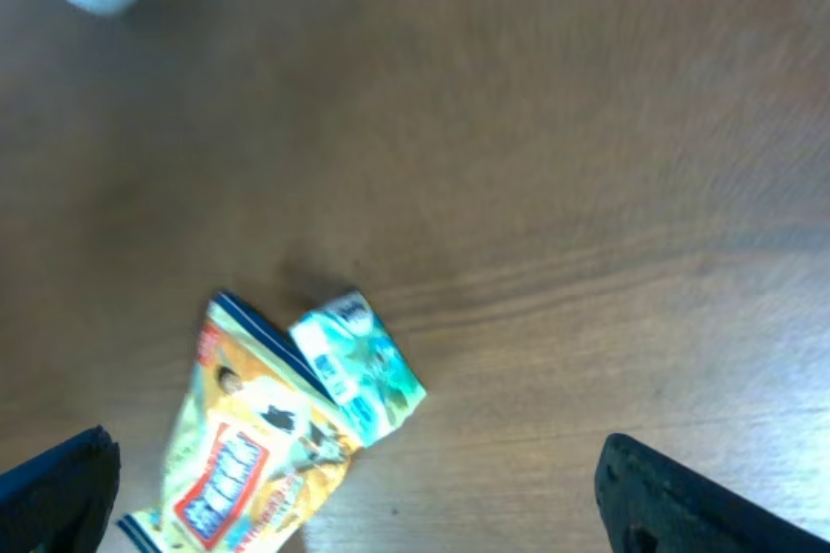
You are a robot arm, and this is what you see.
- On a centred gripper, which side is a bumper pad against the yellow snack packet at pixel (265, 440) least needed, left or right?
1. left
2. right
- 2
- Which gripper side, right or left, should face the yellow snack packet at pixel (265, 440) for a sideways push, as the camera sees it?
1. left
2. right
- 1
